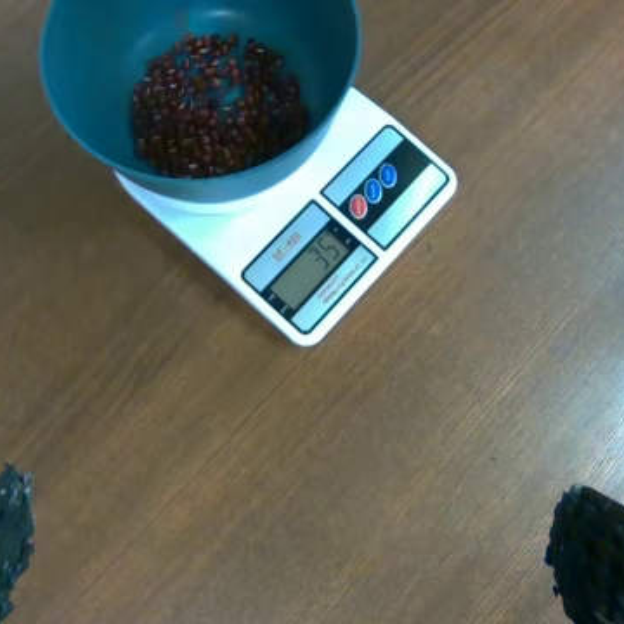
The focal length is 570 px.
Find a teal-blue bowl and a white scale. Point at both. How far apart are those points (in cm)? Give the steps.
Teal-blue bowl: pixel (104, 35), depth ≈ 33.2 cm
White scale: pixel (297, 243), depth ≈ 35.0 cm
Gap in the image plane ≈ 16.7 cm
Depth gap = 35.0 - 33.2 = 1.8 cm
Total distance = sqrt(gap in the image plane^2 + depth gap^2) = sqrt(16.7^2 + 1.8^2) = 16.8 cm
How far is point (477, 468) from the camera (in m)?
0.33
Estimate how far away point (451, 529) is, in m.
0.33
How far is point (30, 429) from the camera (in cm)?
34.4
